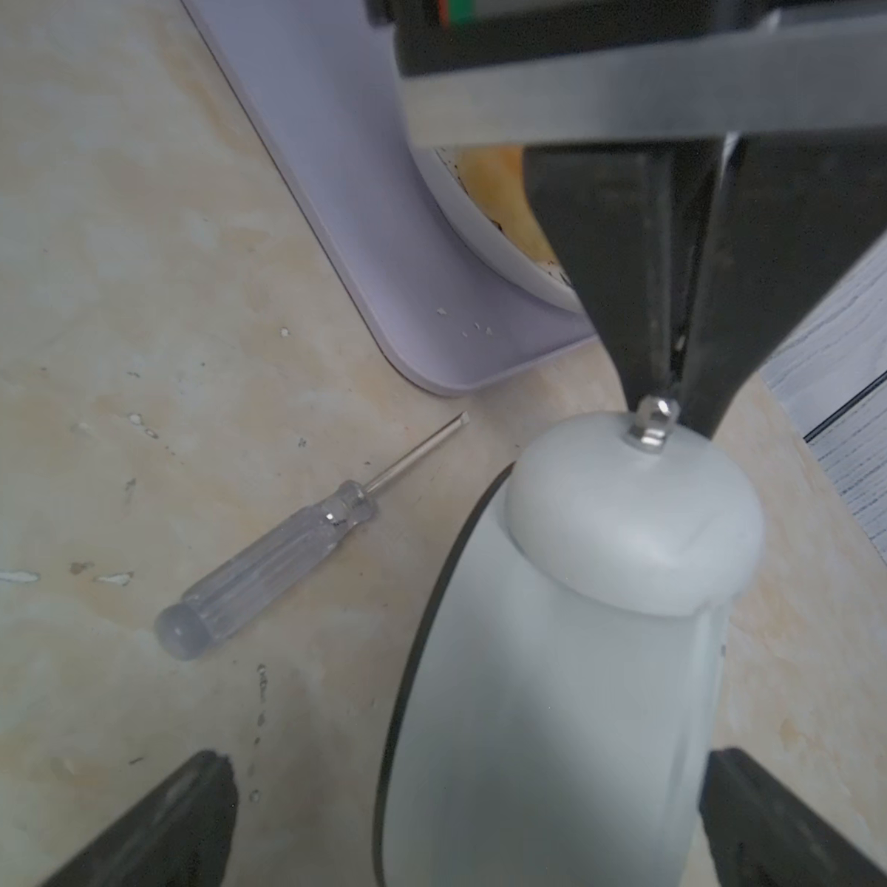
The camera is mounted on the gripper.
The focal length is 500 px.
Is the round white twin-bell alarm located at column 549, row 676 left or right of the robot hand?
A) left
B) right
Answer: B
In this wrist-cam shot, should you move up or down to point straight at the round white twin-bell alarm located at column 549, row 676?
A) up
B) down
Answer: A
